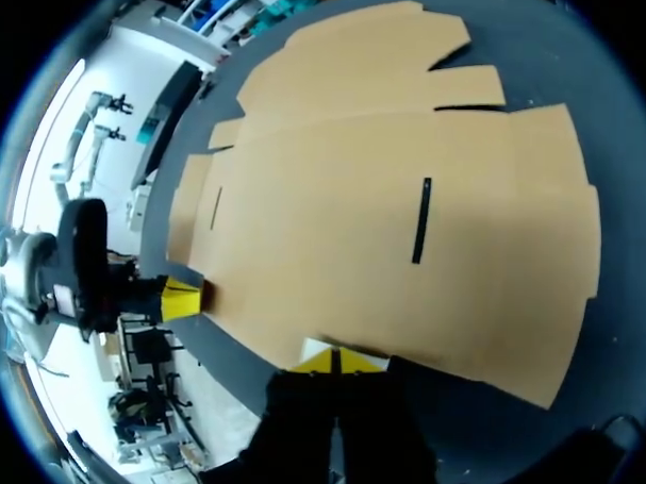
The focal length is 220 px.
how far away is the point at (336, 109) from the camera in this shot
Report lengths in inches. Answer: Approximately 5.6 inches
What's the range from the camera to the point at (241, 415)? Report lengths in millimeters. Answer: Approximately 1186 millimeters
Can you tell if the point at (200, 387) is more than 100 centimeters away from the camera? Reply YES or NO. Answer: YES
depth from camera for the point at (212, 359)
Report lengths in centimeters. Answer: Approximately 17.6 centimeters
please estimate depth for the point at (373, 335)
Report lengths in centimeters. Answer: Approximately 10.0 centimeters
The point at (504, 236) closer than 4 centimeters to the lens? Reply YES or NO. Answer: NO
